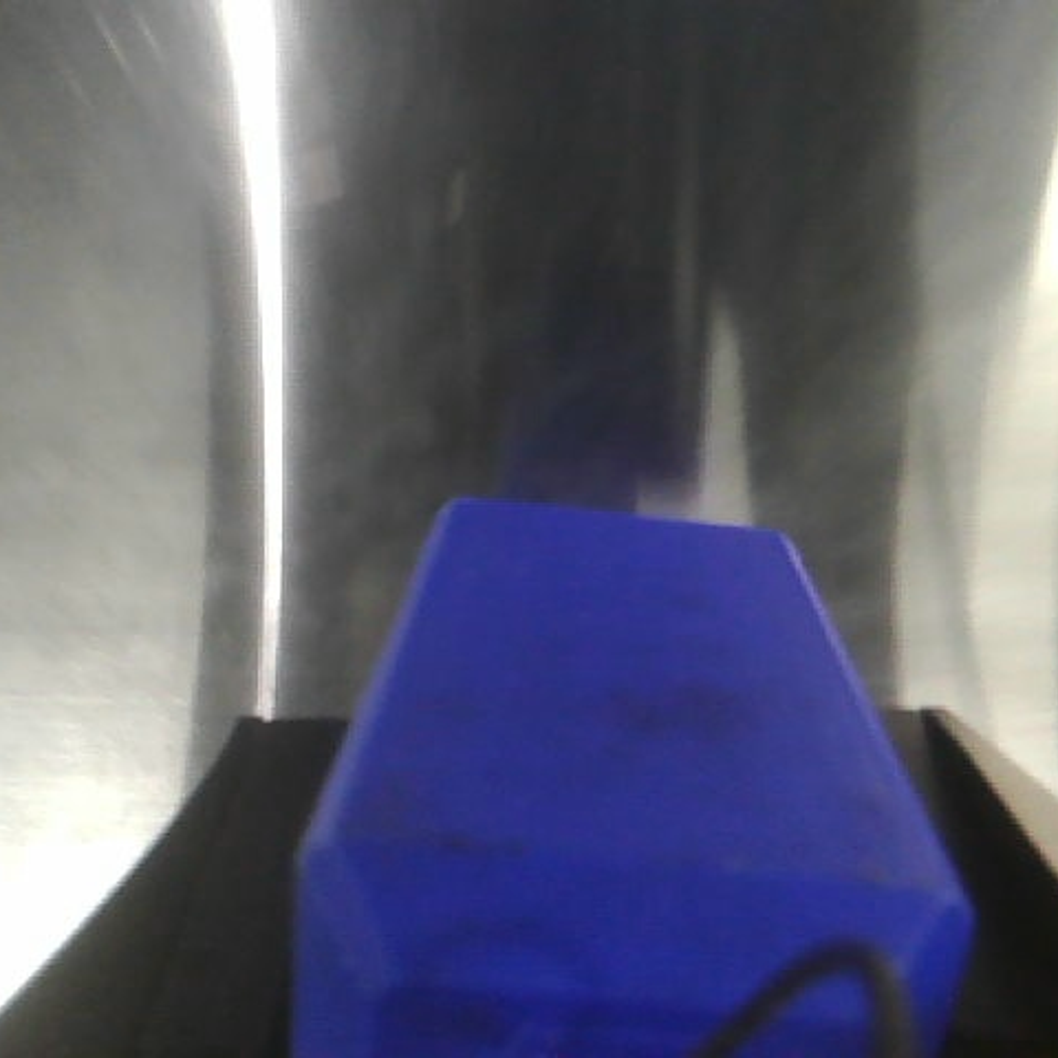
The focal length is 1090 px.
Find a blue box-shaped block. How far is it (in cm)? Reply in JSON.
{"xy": [616, 792], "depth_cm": 6.7}
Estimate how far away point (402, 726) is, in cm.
7.1
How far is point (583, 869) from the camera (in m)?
0.061
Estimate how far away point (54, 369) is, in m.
0.184
